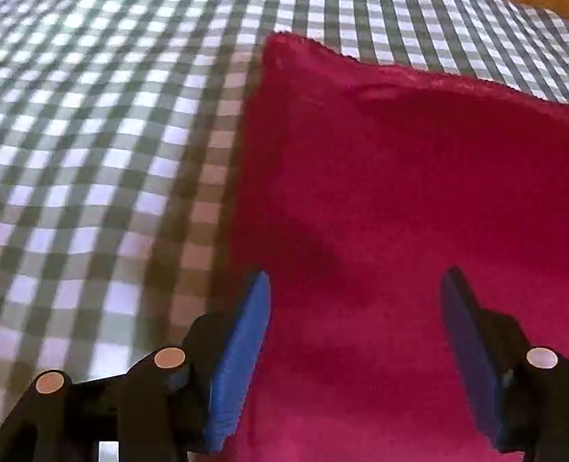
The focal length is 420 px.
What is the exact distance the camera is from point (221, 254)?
0.192 m

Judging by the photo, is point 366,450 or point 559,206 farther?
point 559,206

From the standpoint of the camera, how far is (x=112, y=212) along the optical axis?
0.651 feet

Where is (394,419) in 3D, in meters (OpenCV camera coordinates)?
(0.035, 0.066, 0.133)

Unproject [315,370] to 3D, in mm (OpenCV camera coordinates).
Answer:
(9, 48, 140)

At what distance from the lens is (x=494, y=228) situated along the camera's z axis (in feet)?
0.594

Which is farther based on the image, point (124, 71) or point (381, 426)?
point (124, 71)

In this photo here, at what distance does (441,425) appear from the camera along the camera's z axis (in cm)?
13.1

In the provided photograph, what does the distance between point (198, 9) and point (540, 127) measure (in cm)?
29.9

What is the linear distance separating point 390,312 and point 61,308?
138mm

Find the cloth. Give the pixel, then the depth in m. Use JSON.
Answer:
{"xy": [493, 238], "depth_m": 0.178}

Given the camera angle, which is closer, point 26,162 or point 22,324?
point 22,324

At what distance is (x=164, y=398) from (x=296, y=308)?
0.084 metres

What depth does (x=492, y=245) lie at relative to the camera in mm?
176

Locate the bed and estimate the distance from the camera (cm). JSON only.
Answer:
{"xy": [16, 156], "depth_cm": 21.7}

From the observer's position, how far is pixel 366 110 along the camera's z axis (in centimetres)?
21.9

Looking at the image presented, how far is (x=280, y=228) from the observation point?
0.174 m

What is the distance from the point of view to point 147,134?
23.5 centimetres
